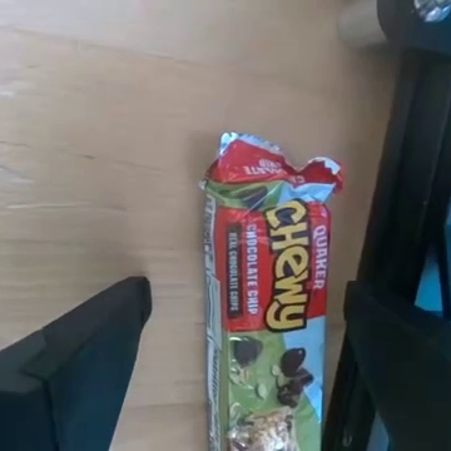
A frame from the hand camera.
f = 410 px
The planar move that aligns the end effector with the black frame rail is 4.4 cm right and 3.3 cm up.
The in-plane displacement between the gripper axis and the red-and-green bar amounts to 0.3 cm right and 0.9 cm up.
